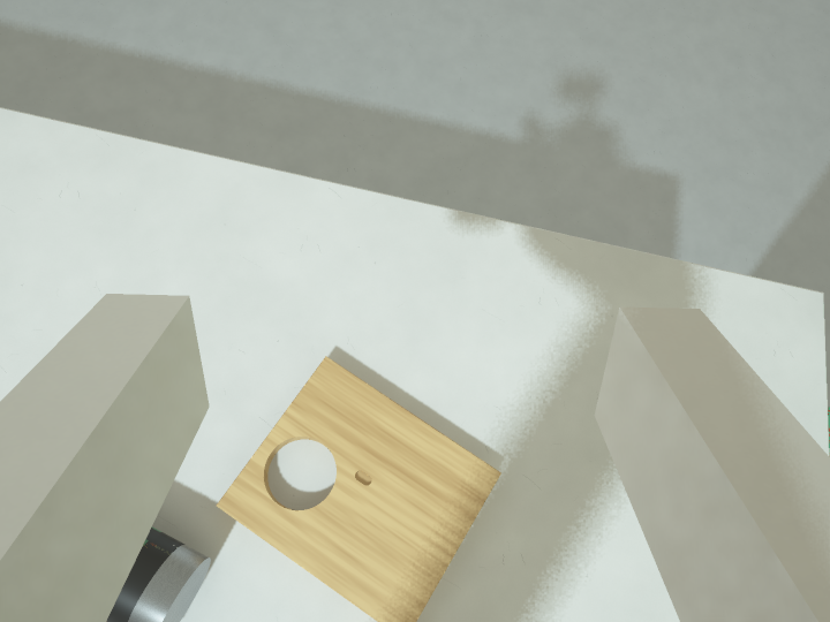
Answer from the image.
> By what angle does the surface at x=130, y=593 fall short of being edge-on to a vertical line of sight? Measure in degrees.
87
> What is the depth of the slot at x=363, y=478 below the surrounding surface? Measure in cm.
0.4
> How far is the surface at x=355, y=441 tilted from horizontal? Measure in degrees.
0
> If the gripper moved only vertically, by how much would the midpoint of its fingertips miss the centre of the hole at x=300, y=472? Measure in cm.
4.3
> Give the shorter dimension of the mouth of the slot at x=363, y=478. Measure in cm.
0.6
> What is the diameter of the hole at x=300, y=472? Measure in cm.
4.1
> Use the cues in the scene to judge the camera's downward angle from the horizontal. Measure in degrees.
71
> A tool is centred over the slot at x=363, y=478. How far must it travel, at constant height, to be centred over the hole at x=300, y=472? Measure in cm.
3.6
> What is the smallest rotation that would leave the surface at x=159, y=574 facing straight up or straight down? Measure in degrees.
28
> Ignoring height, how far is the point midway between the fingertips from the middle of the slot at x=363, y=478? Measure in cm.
1.1
